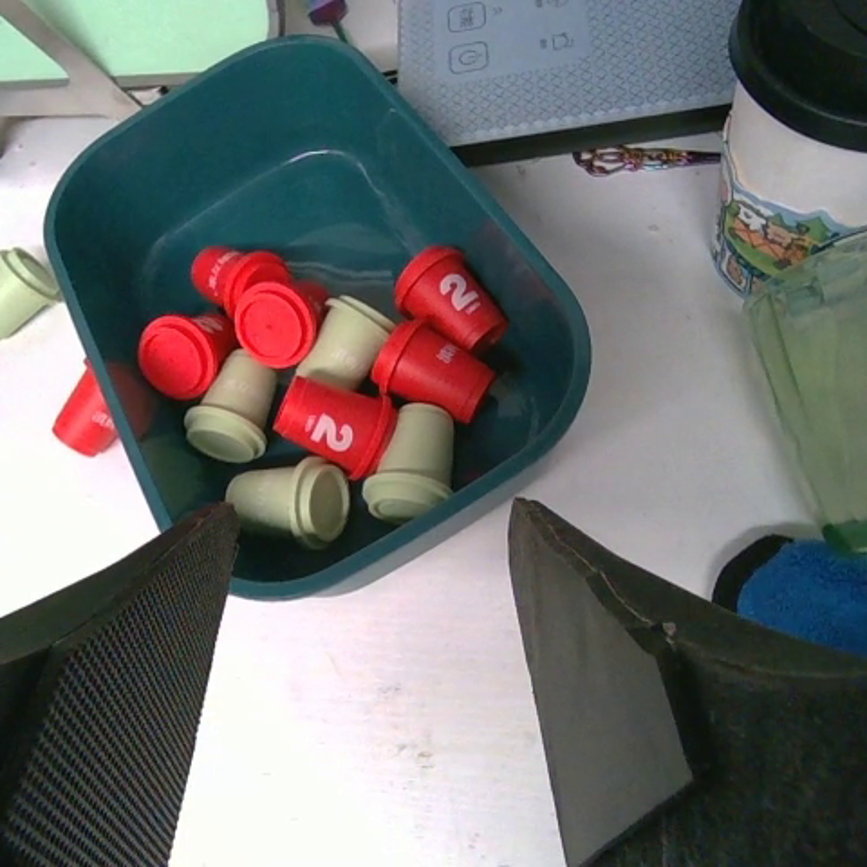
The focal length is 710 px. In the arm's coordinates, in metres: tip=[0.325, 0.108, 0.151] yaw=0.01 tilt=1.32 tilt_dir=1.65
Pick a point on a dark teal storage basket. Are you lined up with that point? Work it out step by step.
Dark teal storage basket: at (288, 152)
Going straight down, the gripper lands at: (451, 635)
Gap right in the image ~ -0.072 m
Gap up in the image ~ 0.246 m
Image right, in the arm's axes = (cos(yaw), sin(yaw)) = (cos(0.01), sin(0.01)) = (1.000, 0.010)
Image up, in the arm's axes = (-sin(yaw), cos(yaw)) = (-0.010, 1.000)
Move = gap right * image right + gap up * image up = -0.072 * (1.000, 0.010) + 0.246 * (-0.010, 1.000) = (-0.074, 0.245) m
New position = tip + move = (0.325, 0.108) + (-0.074, 0.245) = (0.251, 0.353) m
Distance to move = sqrt((-0.074)**2 + 0.245**2) = 0.256 m
Lined up (within 0.02 m)? 0.256 >= 0.02, so no
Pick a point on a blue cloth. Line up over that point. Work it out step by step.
Blue cloth: at (858, 604)
Going straight down, the gripper lands at: (451, 635)
Gap right in the image ~ 0.137 m
Gap up in the image ~ 0.002 m
Image right, in the arm's axes = (cos(yaw), sin(yaw)) = (cos(0.01), sin(0.01)) = (1.000, 0.010)
Image up, in the arm's axes = (-sin(yaw), cos(yaw)) = (-0.010, 1.000)
Move = gap right * image right + gap up * image up = 0.137 * (1.000, 0.010) + 0.002 * (-0.010, 1.000) = (0.137, 0.003) m
New position = tip + move = (0.325, 0.108) + (0.137, 0.003) = (0.462, 0.111) m
Distance to move = sqrt(0.137**2 + 0.003**2) = 0.137 m
Lined up already (within 0.02 m)? 0.137 >= 0.02, so no
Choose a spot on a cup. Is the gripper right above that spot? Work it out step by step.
Cup: at (300, 501)
Going straight down, the gripper lands at: (451, 635)
Gap right in the image ~ -0.051 m
Gap up in the image ~ 0.047 m
Image right, in the arm's axes = (cos(yaw), sin(yaw)) = (cos(0.01), sin(0.01)) = (1.000, 0.010)
Image up, in the arm's axes = (-sin(yaw), cos(yaw)) = (-0.010, 1.000)
Move = gap right * image right + gap up * image up = -0.051 * (1.000, 0.010) + 0.047 * (-0.010, 1.000) = (-0.051, 0.046) m
New position = tip + move = (0.325, 0.108) + (-0.051, 0.046) = (0.274, 0.154) m
Distance to move = sqrt((-0.051)**2 + 0.046**2) = 0.069 m
Lined up (within 0.02 m)? 0.069 >= 0.02, so no
